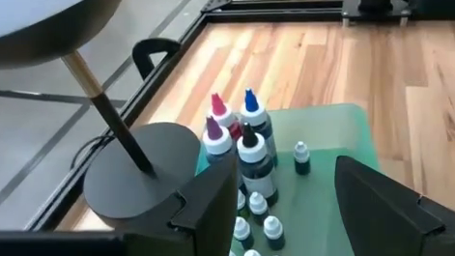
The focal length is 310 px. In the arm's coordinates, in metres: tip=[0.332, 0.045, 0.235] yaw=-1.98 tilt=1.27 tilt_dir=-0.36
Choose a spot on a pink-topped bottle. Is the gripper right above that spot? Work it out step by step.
Pink-topped bottle: pixel (221, 113)
Where the gripper would land: below the image
Gap right in the image ~ -0.072 m
Gap up in the image ~ 0.191 m
Image right, in the arm's axes = (cos(yaw), sin(yaw)) = (cos(-1.98), sin(-1.98)) = (-0.398, -0.917)
Image up, in the arm's axes = (-sin(yaw), cos(yaw)) = (0.917, -0.398)
Move = gap right * image right + gap up * image up = -0.072 * (-0.398, -0.917) + 0.191 * (0.917, -0.398) = (0.204, -0.010) m
New position = tip + move = (0.332, 0.045) + (0.204, -0.010) = (0.536, 0.035) m
Length of the move = sqrt(0.204**2 + (-0.010)**2) = 0.204 m
Lined up (within 0.02 m)? 0.204 >= 0.02, so no
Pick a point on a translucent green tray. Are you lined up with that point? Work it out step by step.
Translucent green tray: pixel (329, 127)
Where the gripper would land: below the image
Gap right in the image ~ 0.045 m
Gap up in the image ~ 0.222 m
Image right, in the arm's axes = (cos(yaw), sin(yaw)) = (cos(-1.98), sin(-1.98)) = (-0.398, -0.917)
Image up, in the arm's axes = (-sin(yaw), cos(yaw)) = (0.917, -0.398)
Move = gap right * image right + gap up * image up = 0.045 * (-0.398, -0.917) + 0.222 * (0.917, -0.398) = (0.186, -0.130) m
New position = tip + move = (0.332, 0.045) + (0.186, -0.130) = (0.518, -0.085) m
Length of the move = sqrt(0.186**2 + (-0.130)**2) = 0.227 m
Lined up (within 0.02 m)? 0.227 >= 0.02, so no
